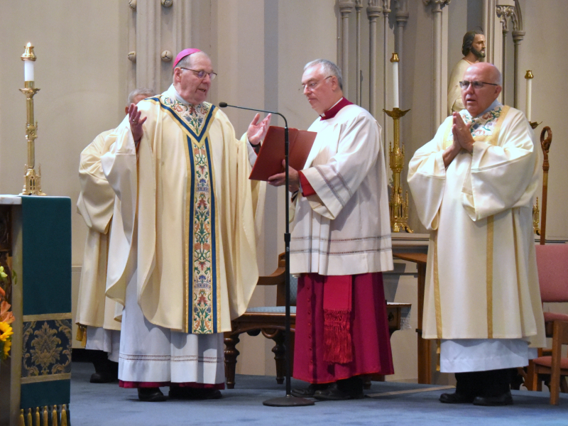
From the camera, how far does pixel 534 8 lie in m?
18.2

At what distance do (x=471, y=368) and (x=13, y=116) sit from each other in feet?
20.4

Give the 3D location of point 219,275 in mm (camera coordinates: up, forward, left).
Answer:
(-331, 9643, 347)

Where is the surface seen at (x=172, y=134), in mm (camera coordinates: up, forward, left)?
(418, 9636, 596)

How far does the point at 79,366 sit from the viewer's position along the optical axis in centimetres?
1377

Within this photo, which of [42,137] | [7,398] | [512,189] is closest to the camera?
[7,398]

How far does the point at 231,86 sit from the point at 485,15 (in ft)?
12.2

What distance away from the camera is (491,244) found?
920cm

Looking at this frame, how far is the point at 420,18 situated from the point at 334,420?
8.36 metres

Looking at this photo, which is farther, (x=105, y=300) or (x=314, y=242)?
(x=105, y=300)

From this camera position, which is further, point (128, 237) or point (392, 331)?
point (392, 331)

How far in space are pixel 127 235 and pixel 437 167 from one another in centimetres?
166

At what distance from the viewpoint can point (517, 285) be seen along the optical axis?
362 inches

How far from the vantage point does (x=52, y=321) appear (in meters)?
7.42

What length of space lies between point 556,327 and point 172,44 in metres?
4.82

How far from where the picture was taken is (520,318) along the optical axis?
9.08 metres

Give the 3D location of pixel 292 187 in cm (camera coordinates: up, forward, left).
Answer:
(14, 970, -5)

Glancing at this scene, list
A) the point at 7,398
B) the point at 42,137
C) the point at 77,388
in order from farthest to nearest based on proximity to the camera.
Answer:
1. the point at 42,137
2. the point at 77,388
3. the point at 7,398

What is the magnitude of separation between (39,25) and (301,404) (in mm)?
6202

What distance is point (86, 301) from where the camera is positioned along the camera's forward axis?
1178 centimetres

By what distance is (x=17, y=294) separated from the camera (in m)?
7.26

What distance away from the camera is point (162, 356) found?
30.3 ft

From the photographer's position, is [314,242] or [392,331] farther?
[392,331]
